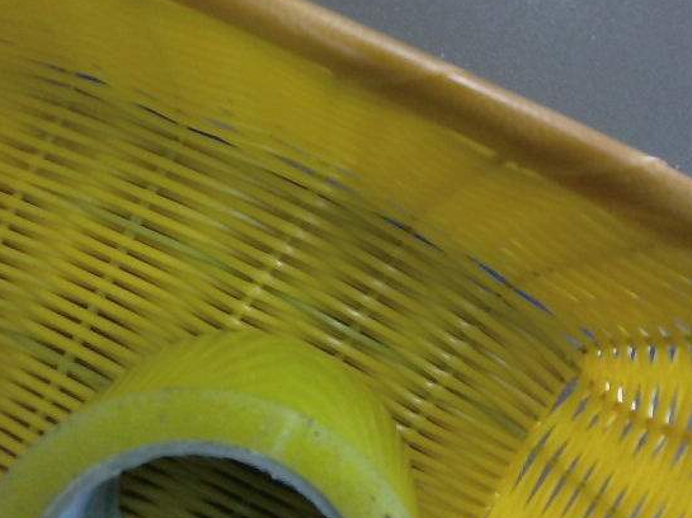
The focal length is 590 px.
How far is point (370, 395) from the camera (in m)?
0.171
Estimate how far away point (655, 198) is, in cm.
11.6
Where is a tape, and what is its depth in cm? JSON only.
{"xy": [268, 403], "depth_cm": 12.7}
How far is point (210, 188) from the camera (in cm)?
17.5
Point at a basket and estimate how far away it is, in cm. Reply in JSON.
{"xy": [183, 154], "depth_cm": 17.5}
